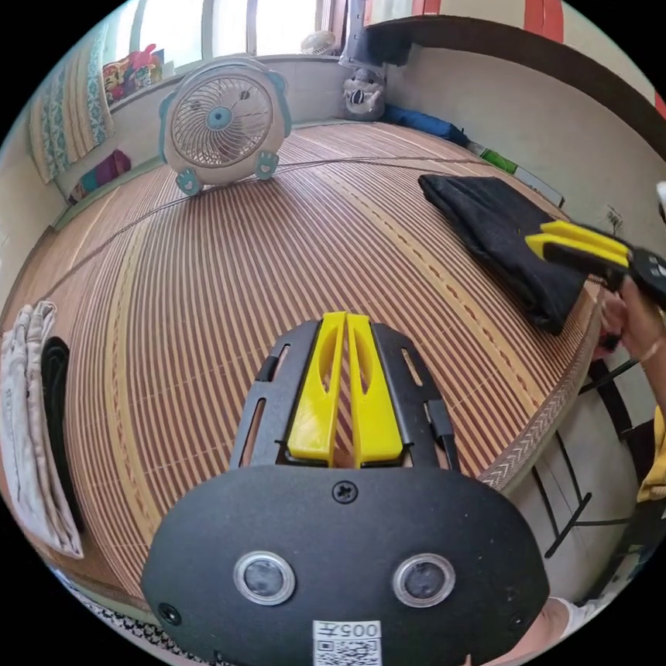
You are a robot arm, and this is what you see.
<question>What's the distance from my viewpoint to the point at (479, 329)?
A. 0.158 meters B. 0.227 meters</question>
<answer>B</answer>
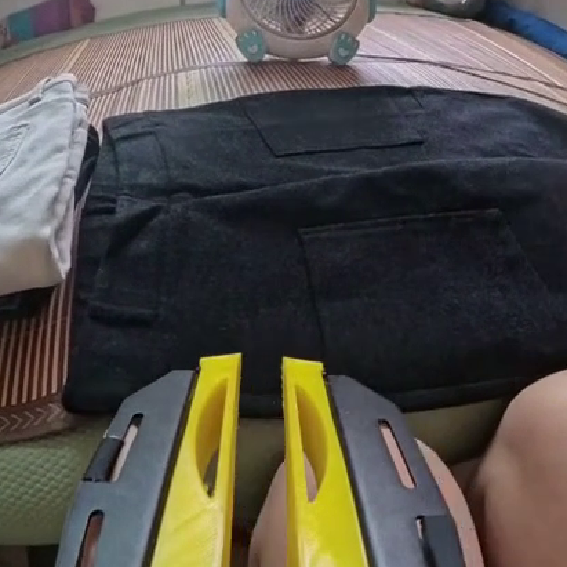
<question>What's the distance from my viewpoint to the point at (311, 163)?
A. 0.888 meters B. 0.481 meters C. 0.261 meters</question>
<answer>B</answer>
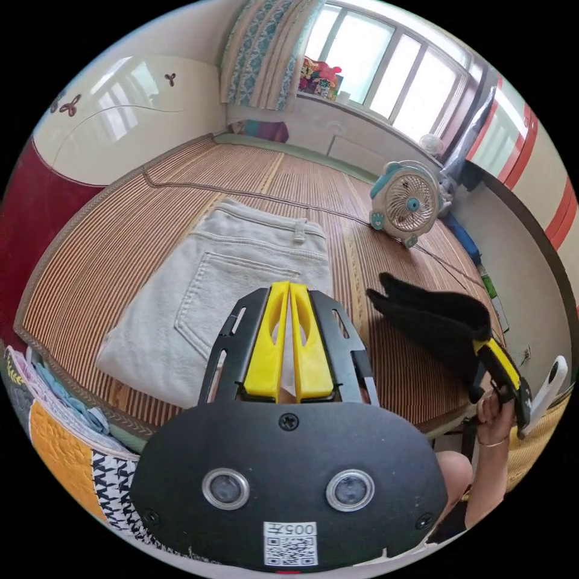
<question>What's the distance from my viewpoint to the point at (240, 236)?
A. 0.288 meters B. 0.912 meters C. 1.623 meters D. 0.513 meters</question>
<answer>A</answer>
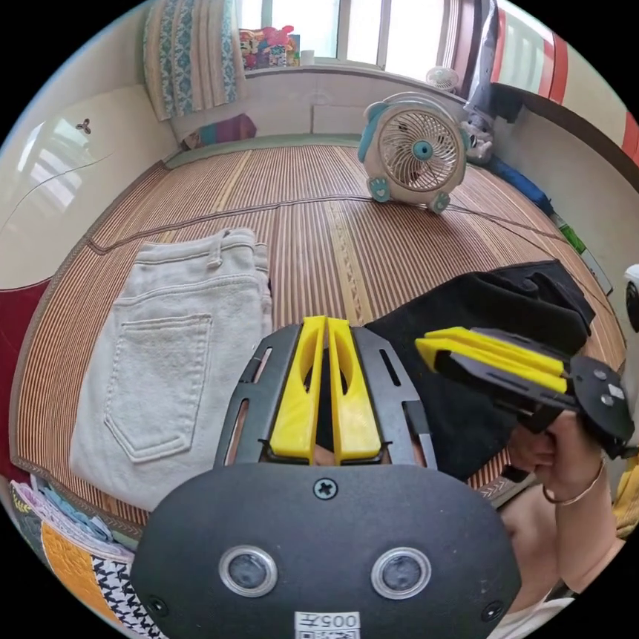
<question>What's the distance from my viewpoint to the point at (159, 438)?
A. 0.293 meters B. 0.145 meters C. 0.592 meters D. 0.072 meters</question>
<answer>B</answer>
